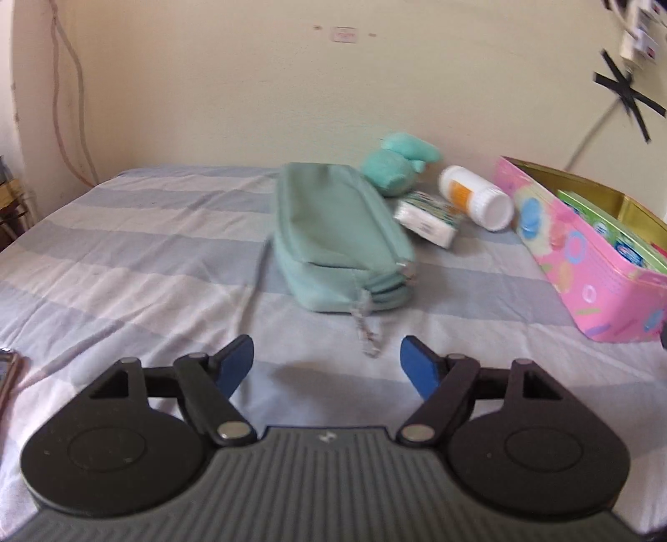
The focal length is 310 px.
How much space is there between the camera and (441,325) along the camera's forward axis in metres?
0.20

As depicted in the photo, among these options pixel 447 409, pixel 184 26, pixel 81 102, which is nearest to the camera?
pixel 447 409

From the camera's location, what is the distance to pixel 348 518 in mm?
38

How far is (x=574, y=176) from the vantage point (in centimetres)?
37.1

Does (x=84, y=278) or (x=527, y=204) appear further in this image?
(x=527, y=204)

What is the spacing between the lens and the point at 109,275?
0.23 meters

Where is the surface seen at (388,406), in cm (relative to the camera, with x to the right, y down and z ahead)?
(3.3, 7.3, 15.0)

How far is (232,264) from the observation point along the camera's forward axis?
0.25 m

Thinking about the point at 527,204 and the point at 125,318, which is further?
the point at 527,204

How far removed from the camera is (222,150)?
18.62 inches

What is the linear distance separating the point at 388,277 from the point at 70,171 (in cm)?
68.5

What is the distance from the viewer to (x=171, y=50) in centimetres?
37.2

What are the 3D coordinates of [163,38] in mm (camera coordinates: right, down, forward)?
(-267, -381, 358)

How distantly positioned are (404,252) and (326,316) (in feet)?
0.25

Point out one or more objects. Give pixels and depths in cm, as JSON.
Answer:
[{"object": "teal plush toy", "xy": [396, 167], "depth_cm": 35.0}, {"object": "tissue pack", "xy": [430, 217], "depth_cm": 25.7}, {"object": "white bottle", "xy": [475, 198], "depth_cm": 30.5}, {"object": "striped bedsheet", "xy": [146, 250], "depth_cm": 26.3}, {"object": "teal zip pouch", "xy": [334, 234], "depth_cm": 24.8}]

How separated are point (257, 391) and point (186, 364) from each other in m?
0.08

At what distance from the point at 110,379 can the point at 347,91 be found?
1.457ft

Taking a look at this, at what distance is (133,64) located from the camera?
0.38 metres
